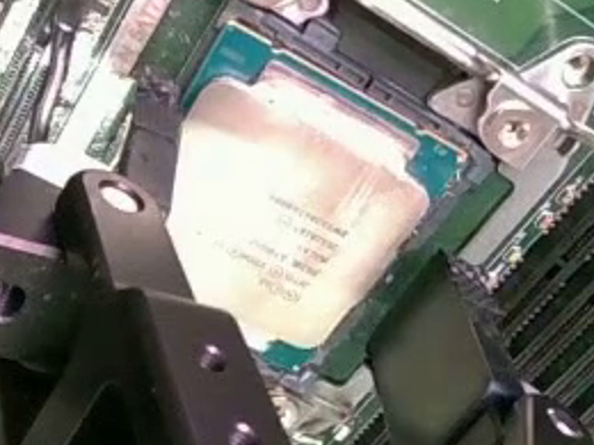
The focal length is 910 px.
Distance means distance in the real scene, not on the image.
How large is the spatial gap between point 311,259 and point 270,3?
4.4 cm

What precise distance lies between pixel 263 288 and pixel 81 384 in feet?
0.233

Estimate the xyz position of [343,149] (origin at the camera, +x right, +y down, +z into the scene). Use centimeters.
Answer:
(0.7, -1.1, 14.7)

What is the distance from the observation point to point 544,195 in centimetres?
16.0

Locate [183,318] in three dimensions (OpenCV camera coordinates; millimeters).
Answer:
(-11, 9, 86)

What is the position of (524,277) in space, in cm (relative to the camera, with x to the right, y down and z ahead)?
(4.1, 1.0, 16.7)

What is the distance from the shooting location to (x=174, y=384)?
0.253 ft

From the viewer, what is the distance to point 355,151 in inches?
5.81

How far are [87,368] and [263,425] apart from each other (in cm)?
2.2

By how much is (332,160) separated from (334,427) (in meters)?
0.061

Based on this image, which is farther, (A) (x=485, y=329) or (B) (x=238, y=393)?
(A) (x=485, y=329)

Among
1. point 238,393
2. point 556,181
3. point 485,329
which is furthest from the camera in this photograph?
point 556,181

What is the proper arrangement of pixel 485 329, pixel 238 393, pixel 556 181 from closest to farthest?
pixel 238 393, pixel 485 329, pixel 556 181

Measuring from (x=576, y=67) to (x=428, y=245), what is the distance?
38 mm

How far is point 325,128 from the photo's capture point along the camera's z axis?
146mm

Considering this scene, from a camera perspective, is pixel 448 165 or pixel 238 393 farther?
pixel 448 165

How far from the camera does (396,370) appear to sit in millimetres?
145

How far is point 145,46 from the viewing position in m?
0.144

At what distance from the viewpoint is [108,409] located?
0.084 m

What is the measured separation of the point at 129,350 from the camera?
83 millimetres

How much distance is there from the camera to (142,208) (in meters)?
0.108
